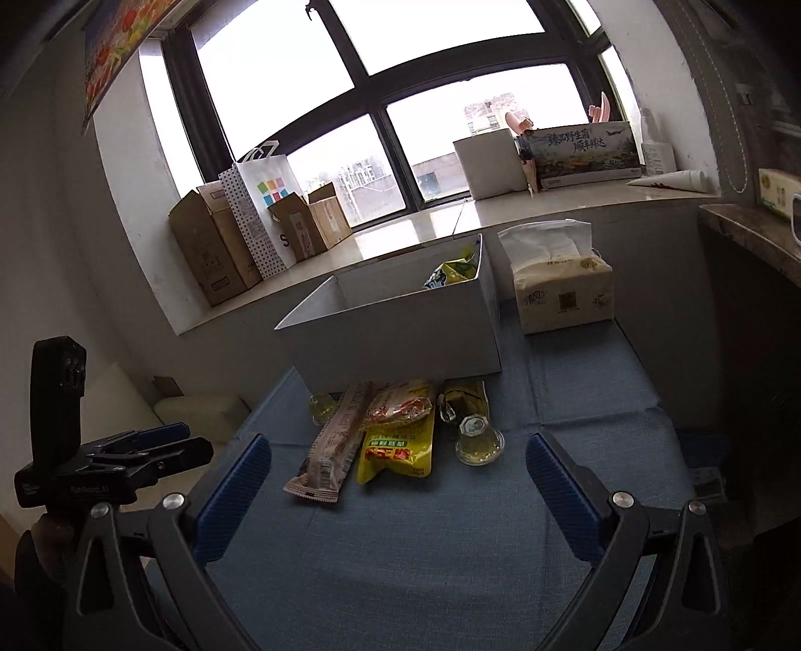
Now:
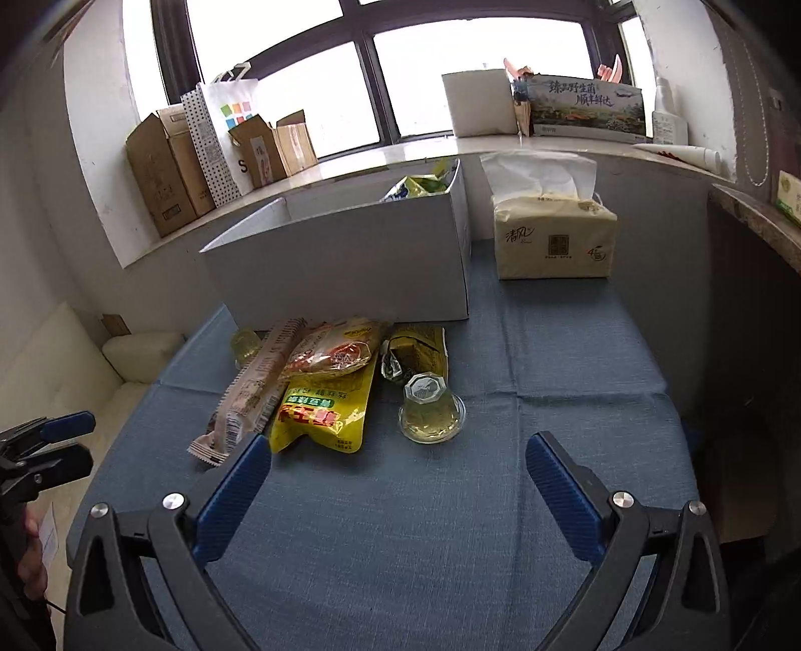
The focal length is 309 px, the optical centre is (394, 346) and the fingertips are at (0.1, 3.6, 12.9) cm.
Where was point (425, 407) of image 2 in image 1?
[475, 439]
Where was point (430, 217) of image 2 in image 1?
[465, 298]
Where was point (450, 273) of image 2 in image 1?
[484, 339]
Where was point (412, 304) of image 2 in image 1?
[457, 364]
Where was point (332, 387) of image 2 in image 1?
[404, 432]
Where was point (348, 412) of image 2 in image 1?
[418, 448]
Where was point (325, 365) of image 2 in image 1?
[398, 416]
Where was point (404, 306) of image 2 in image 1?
[450, 366]
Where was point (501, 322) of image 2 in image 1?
[527, 370]
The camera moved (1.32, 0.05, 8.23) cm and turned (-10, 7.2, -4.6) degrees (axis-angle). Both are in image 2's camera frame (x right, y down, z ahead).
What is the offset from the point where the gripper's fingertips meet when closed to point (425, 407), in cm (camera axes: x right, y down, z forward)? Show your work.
In image 1: (475, 439)
Lens distortion: too large to triangulate
Depth ≈ 18.6 cm
Right of the camera = (x - centre x) · depth / focal length = (425 - 394) · 18.6 / 309 = 1.9 cm
Down from the camera = (y - centre y) · depth / focal length = (407 - 346) · 18.6 / 309 = 3.7 cm
From the fingertips = (right, down, depth) - fingertips = (1.9, 3.7, 18.6) - (0.1, 3.6, 12.9) = (1.8, 0.1, 5.7) cm
Would the fingertips close on that exact spot? no
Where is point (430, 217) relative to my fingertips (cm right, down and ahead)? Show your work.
In image 1: (465, 298)
Lens distortion: too large to triangulate
Depth ≈ 22.5 cm
Right of the camera ≈ 2.8 cm
Down from the camera ≈ -10.1 cm
From the fingertips = (right, down, depth) - fingertips = (2.8, -10.1, 22.5) - (0.1, 3.6, 12.9) = (2.7, -13.7, 9.6) cm
Would the fingertips close on that exact spot? no
